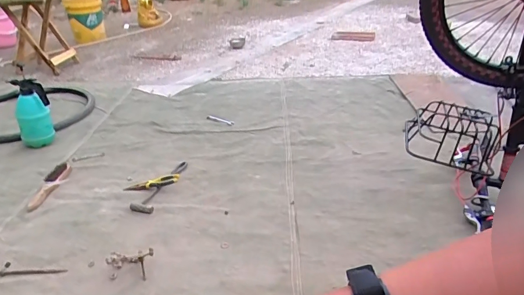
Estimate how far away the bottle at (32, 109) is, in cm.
153.9
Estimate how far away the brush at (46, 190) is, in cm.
131.6
